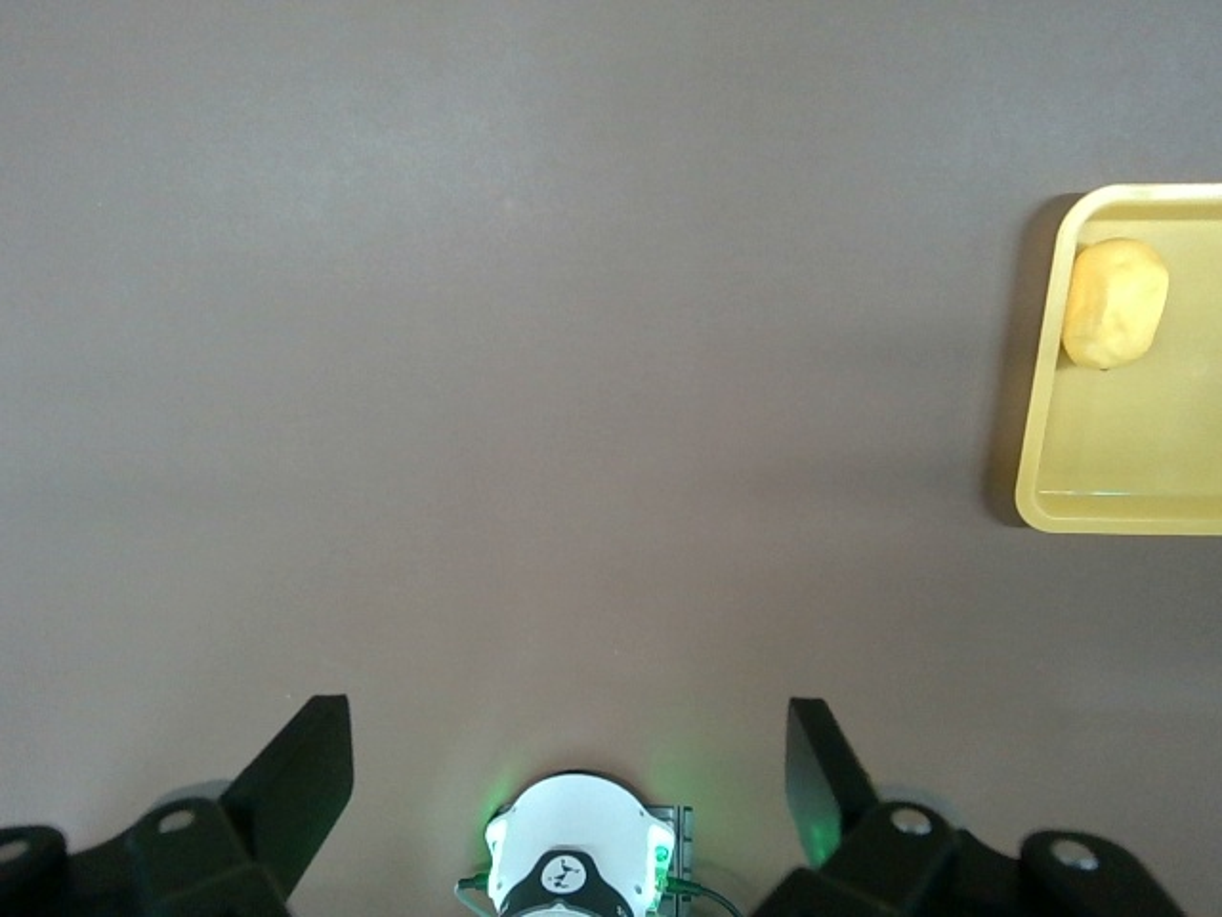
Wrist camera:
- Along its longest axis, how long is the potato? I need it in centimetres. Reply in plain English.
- I'd say 9.2 centimeters.
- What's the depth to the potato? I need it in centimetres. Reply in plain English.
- Looks like 51.9 centimeters.
